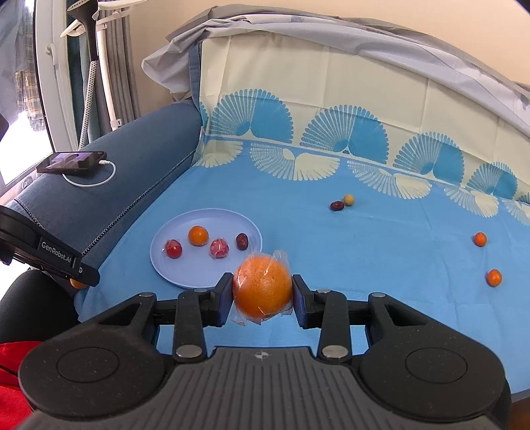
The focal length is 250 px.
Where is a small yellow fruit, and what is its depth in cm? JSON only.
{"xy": [348, 199], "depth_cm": 55.5}
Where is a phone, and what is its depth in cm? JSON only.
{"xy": [59, 163], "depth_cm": 36.2}
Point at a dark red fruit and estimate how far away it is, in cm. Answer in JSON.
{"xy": [174, 248], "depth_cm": 41.3}
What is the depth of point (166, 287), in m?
0.372
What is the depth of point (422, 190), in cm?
62.3
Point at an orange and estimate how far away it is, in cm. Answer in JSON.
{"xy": [262, 288], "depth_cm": 11.9}
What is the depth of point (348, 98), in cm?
64.3
